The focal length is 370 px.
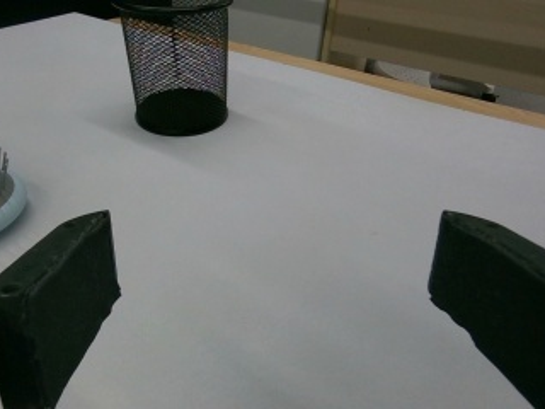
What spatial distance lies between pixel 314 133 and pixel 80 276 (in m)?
0.270

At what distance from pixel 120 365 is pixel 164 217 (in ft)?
0.313

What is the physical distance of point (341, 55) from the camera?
154.9cm

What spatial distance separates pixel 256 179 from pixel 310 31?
4.368 feet

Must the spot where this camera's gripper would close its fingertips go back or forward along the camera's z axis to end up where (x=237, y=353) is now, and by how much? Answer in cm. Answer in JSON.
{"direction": "forward", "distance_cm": 4.8}

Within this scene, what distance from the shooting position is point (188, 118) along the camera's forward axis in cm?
29.5

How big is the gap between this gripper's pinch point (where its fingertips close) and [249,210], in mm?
124

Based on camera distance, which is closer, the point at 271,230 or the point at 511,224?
the point at 271,230

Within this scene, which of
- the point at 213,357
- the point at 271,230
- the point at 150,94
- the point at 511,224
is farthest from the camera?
the point at 150,94

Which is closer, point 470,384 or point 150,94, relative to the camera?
point 470,384

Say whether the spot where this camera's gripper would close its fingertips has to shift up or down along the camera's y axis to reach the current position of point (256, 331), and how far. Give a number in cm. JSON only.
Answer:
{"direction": "down", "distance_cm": 5.2}

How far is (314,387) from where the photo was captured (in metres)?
0.152

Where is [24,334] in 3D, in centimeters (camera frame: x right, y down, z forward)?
(-4.1, 2.1, 5.7)

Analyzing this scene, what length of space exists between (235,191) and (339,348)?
12.3 centimetres

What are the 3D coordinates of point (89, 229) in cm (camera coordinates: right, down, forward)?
(-4.1, 0.5, 7.9)

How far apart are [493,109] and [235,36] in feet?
4.401

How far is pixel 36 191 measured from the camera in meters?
0.233

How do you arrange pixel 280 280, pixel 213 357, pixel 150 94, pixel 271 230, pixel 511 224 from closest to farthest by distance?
1. pixel 213 357
2. pixel 280 280
3. pixel 271 230
4. pixel 511 224
5. pixel 150 94

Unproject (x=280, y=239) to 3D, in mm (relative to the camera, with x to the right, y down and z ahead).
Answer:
(4, 20, 218)

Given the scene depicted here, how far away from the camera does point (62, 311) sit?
6.6 centimetres

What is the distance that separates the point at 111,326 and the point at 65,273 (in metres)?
0.111

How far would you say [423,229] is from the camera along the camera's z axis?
0.236m

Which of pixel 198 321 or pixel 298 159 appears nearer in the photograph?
pixel 198 321

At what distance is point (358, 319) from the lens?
0.181m

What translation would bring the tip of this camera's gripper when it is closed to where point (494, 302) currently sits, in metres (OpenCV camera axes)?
(0.048, 0.014, -0.031)

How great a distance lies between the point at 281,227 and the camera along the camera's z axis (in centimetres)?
22.6

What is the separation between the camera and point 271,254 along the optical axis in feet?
0.683
